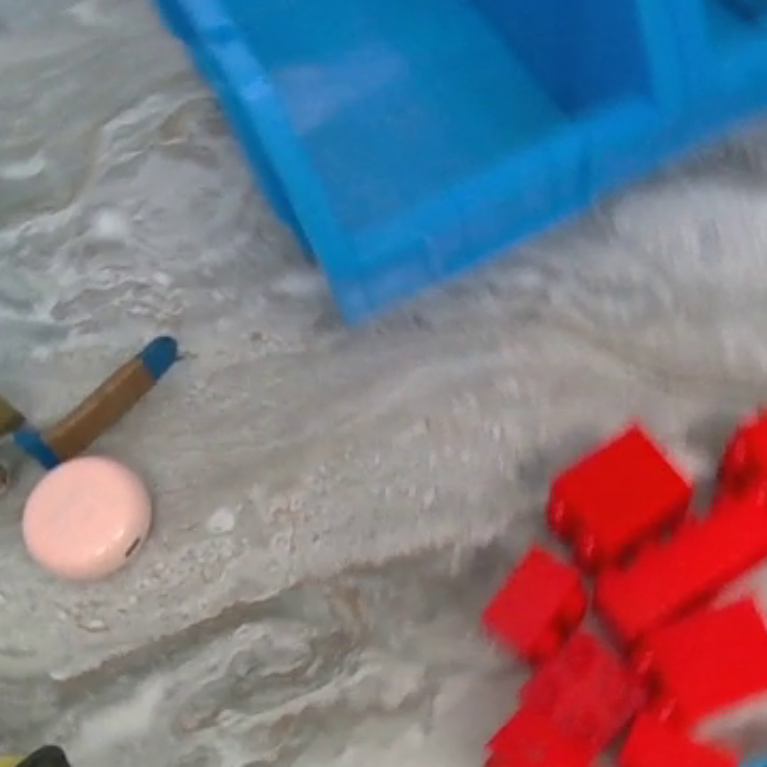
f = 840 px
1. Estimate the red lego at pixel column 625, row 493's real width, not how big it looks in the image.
46 mm
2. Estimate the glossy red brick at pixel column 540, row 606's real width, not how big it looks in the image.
27 mm
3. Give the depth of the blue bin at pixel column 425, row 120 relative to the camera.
396 mm
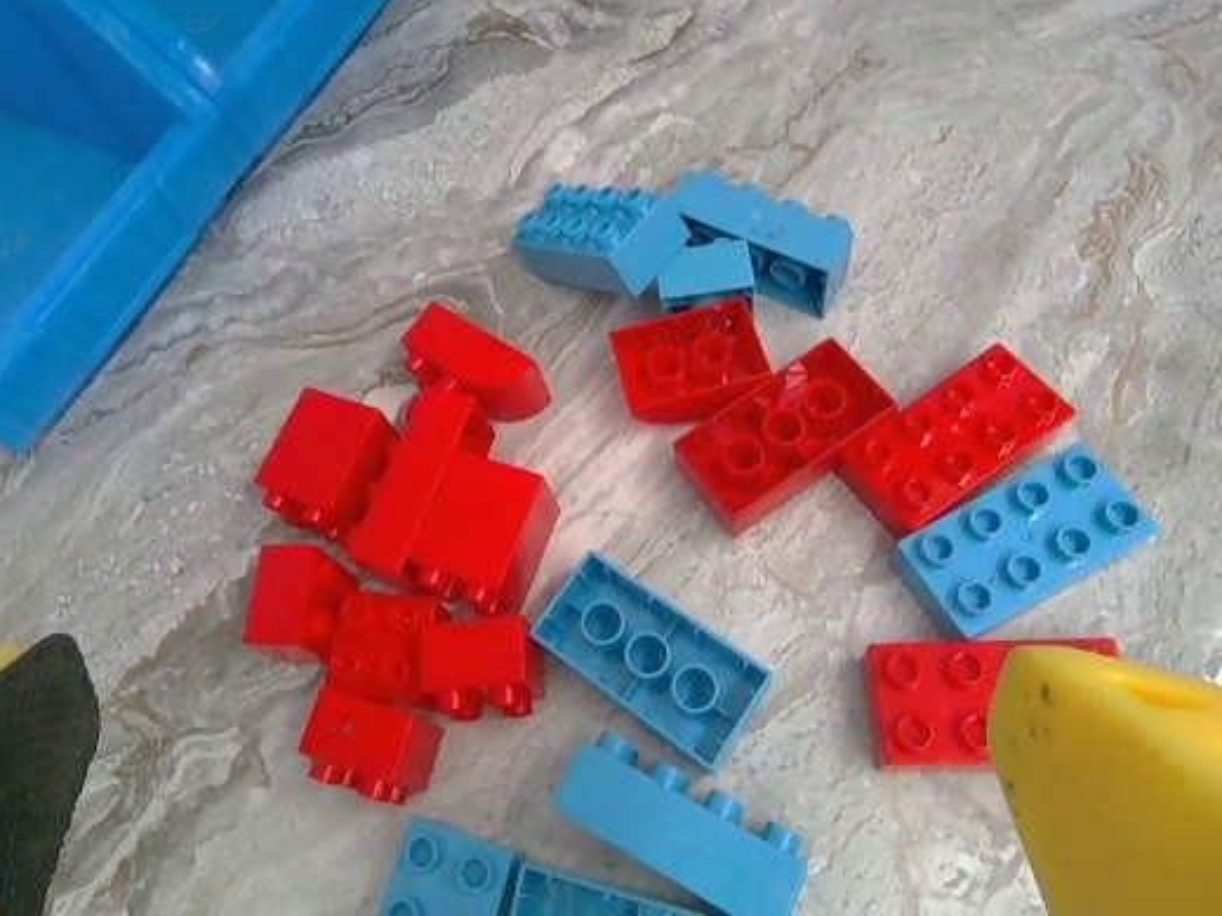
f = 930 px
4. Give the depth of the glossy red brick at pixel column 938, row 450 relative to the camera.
280 mm
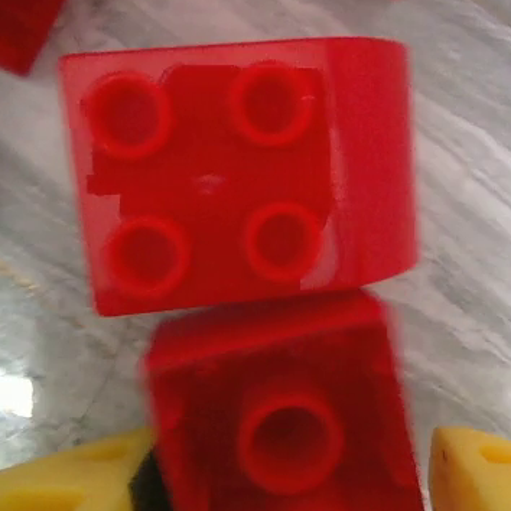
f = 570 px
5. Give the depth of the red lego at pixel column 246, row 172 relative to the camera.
65 mm
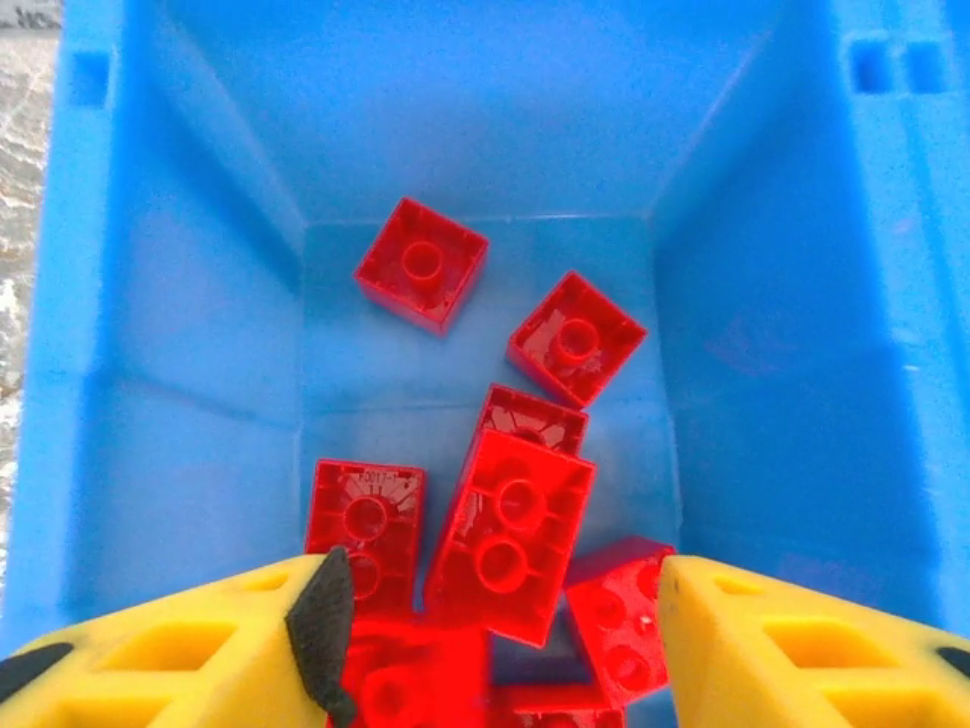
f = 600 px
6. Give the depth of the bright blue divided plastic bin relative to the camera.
145 mm
